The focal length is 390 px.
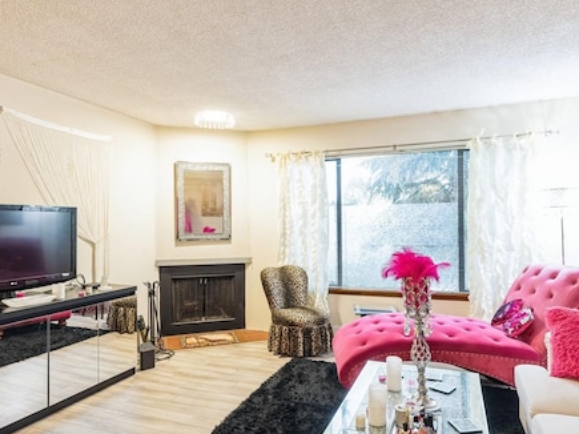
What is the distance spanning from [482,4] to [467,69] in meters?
1.00

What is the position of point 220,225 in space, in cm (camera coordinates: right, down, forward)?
(-87, 11, 489)

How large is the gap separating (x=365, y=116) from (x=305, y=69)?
1558 millimetres

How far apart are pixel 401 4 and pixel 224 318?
3887 millimetres

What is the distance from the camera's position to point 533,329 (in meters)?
2.92

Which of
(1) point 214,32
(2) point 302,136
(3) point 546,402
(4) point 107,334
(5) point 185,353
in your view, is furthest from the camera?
(2) point 302,136

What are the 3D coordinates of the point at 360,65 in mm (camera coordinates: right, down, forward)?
(523, -1122, 2972)

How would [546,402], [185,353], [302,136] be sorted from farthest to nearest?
[302,136], [185,353], [546,402]

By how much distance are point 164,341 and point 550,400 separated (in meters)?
3.77

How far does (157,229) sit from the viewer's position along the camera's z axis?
4.68 metres

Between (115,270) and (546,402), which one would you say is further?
(115,270)

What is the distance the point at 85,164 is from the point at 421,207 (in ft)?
11.6

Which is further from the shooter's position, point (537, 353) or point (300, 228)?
point (300, 228)

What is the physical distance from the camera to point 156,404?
2.88 m

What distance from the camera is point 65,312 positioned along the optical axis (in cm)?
288

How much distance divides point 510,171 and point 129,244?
159 inches

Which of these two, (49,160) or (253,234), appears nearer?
(49,160)

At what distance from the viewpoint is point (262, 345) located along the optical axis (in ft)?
14.2

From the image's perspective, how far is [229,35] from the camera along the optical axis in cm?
245

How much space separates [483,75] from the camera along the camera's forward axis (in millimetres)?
3227

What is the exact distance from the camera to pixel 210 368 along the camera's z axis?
362 cm

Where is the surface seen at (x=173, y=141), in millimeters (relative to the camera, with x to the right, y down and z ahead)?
(-1415, -912, 4784)

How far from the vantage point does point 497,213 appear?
400cm
